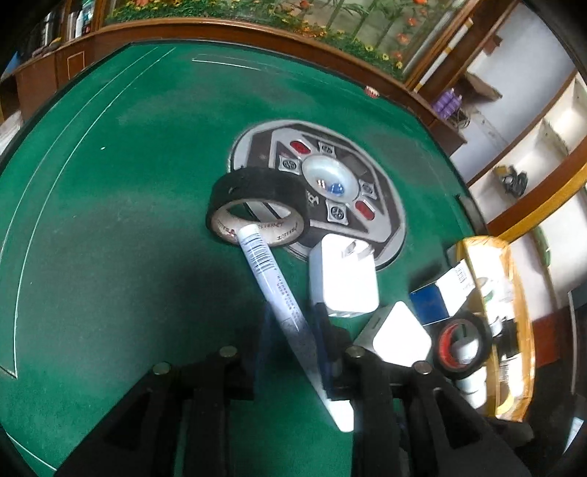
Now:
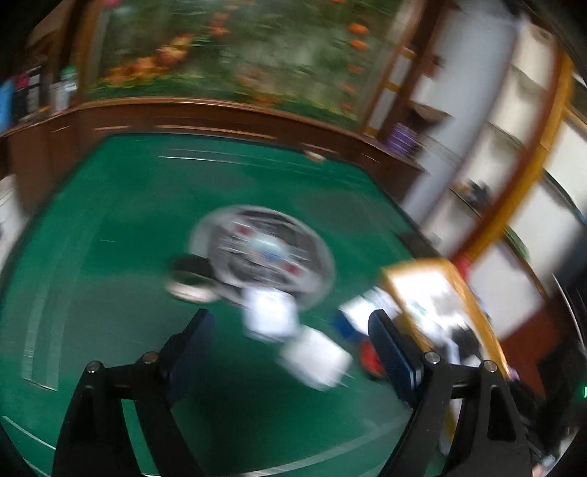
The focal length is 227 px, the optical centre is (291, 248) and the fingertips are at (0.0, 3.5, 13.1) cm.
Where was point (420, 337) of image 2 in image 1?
[485, 323]
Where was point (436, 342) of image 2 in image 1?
[493, 332]
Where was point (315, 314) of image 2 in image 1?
[389, 275]
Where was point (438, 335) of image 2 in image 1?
[494, 324]
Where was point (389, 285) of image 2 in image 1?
[467, 258]
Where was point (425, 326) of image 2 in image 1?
[488, 310]
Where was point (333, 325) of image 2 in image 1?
[413, 298]
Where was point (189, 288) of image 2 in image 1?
[231, 221]
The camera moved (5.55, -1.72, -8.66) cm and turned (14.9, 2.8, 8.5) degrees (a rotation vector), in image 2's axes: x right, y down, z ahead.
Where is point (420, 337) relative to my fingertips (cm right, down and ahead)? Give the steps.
Same point in image 1: (485, 323)
Lens distortion: too large to triangulate
Depth by eye ≈ 23.2 cm
Right of the camera ≈ 16.0 cm
Down from the camera ≈ 11.1 cm
From the fingertips = (right, down, depth) - fingertips = (16.0, 11.1, 23.2) - (0.0, 3.5, 13.1) = (16.0, 7.6, 10.1) cm
Would the fingertips close on that exact spot? no
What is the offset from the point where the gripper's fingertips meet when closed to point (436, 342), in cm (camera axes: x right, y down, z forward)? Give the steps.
Same point in image 1: (493, 332)
Lens distortion: too large to triangulate
Depth by eye ≈ 25.1 cm
Right of the camera ≈ 20.3 cm
Down from the camera ≈ 13.2 cm
From the fingertips = (right, down, depth) - fingertips = (20.3, 13.2, 25.1) - (0.0, 3.5, 13.1) = (20.3, 9.7, 12.0) cm
Would the fingertips close on that exact spot? no
